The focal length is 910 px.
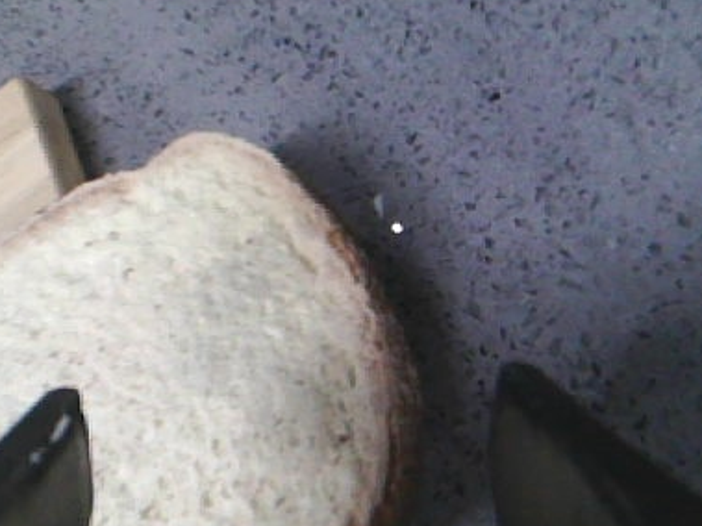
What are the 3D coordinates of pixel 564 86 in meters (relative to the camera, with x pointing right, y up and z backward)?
(0.046, 0.039, -0.201)

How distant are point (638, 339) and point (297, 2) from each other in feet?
0.404

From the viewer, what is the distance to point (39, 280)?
197 millimetres

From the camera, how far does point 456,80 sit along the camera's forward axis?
0.697 ft

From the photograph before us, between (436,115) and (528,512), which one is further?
(436,115)

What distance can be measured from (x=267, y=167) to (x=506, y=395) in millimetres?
91

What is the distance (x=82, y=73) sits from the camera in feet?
0.858

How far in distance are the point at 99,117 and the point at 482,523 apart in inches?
5.94

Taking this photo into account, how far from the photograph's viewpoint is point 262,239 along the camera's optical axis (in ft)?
0.591

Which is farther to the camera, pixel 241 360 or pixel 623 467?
pixel 241 360

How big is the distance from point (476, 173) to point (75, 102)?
12.4cm

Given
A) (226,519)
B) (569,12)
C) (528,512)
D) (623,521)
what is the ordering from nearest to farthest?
(623,521) < (528,512) < (226,519) < (569,12)

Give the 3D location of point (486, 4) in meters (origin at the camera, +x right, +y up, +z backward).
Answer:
(0.032, 0.061, -0.216)

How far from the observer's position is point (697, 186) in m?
0.184

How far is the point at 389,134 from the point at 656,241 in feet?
0.210

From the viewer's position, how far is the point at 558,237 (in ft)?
0.626

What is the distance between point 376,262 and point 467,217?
2.2cm

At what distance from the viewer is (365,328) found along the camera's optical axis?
0.166 meters

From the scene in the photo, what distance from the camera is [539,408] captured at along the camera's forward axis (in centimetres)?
10.3

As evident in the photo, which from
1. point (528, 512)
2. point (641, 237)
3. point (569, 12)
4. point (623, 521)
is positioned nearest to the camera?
point (623, 521)

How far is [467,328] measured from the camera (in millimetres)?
192

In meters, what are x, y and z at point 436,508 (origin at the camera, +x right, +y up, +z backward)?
(0.016, -0.047, -0.183)

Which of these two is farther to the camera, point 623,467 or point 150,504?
point 150,504
